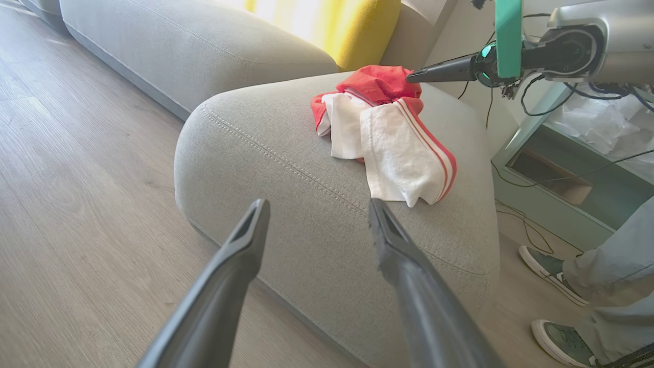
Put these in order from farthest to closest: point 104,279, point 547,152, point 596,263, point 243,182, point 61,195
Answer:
point 547,152
point 596,263
point 61,195
point 104,279
point 243,182

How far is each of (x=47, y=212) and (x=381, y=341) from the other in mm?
694

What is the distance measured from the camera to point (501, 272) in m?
0.776

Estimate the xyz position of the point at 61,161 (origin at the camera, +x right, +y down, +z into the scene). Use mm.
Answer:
(-671, -33, 602)

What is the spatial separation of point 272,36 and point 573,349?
1.234 m

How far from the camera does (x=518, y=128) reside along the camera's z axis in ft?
3.565

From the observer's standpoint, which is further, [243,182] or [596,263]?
[596,263]

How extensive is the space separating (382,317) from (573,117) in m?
1.188

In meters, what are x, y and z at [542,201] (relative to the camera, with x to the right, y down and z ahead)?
(0.985, 0.122, 1.092)

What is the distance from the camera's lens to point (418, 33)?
1043 mm

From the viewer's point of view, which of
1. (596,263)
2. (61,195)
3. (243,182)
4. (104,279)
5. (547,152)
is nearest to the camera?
(243,182)

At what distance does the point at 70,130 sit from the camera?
70.0 centimetres

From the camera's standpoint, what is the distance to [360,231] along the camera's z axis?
0.307m

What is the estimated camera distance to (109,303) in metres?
0.407

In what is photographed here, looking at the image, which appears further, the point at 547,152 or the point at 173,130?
the point at 547,152

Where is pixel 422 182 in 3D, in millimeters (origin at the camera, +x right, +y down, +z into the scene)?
(119, 9, 305)

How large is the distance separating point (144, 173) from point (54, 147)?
251 millimetres

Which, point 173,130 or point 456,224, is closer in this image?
point 456,224

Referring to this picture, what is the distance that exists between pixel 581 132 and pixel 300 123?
1.197 m

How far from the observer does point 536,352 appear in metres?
0.576

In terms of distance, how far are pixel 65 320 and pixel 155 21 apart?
2.582 feet

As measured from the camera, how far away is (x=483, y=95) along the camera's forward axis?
1.124 m

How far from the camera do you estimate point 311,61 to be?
830 millimetres
